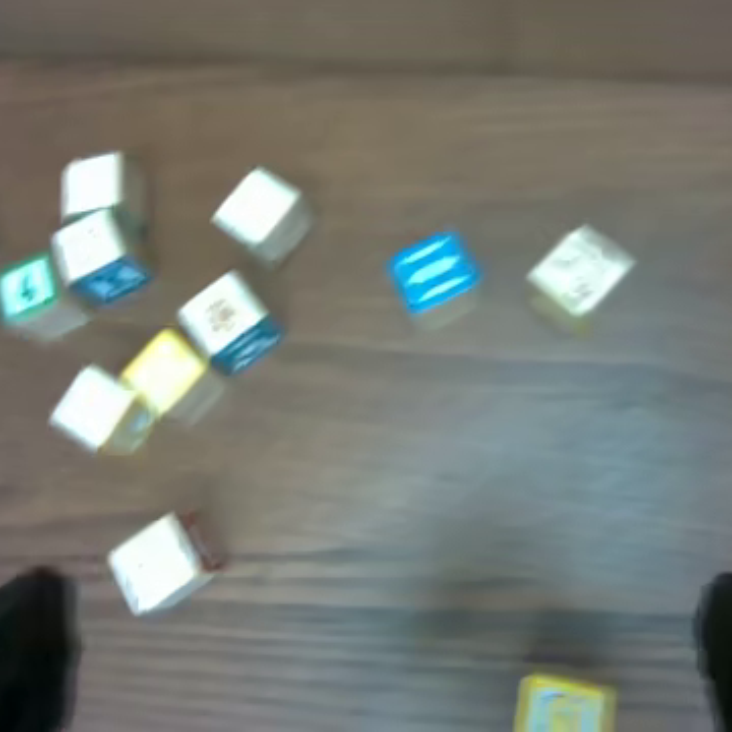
To get the pale printed cube seen at column 265, row 214 sliding away from the blue-faced cube seen at column 432, row 267, which side of it do I hit, right or left, camera view?
A. left B. right
B.

As a shutter curtain closes across the frame starting from the left, which is hidden last, the blue-faced cube seen at column 432, row 267 or the pale printed cube seen at column 265, row 214?
A. the pale printed cube B. the blue-faced cube
B.

